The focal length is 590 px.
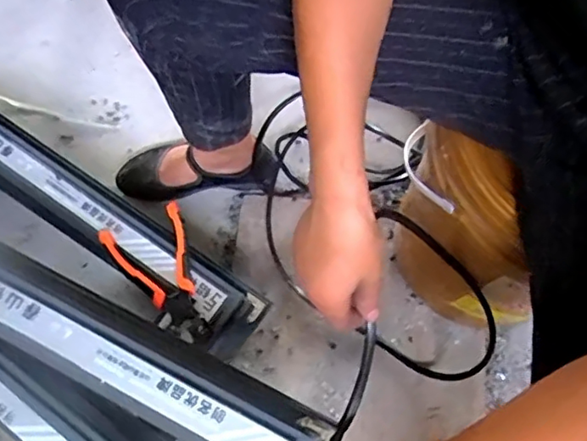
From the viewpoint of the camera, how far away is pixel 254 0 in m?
0.48

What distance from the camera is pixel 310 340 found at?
0.86 m

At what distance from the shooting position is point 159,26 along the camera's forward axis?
501mm

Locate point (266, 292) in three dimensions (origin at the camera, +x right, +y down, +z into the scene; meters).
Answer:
(-0.040, 0.107, 0.877)

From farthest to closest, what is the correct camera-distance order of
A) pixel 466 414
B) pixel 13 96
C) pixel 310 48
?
1. pixel 13 96
2. pixel 466 414
3. pixel 310 48

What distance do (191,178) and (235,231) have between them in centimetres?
11.0

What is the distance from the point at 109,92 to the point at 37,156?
333mm

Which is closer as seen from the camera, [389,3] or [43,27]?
[389,3]

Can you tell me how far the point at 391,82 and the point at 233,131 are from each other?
0.28 m

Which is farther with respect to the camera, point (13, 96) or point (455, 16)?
point (13, 96)

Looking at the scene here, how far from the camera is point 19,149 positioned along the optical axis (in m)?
0.72

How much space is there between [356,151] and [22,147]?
1.575 ft

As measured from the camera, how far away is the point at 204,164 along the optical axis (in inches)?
34.84

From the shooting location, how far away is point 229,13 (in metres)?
0.48

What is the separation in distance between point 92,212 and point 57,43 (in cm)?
53.4

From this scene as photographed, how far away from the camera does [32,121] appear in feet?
3.30

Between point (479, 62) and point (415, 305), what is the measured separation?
0.46 metres

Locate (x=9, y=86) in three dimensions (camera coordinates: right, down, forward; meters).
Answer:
(-0.494, -0.234, 1.027)

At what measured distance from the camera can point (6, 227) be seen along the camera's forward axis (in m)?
0.90

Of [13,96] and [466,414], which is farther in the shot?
[13,96]

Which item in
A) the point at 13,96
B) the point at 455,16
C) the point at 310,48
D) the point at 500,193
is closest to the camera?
the point at 310,48

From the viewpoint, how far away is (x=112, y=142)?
97.8 cm

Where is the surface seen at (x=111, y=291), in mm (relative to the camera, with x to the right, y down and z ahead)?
(-282, 110, 912)
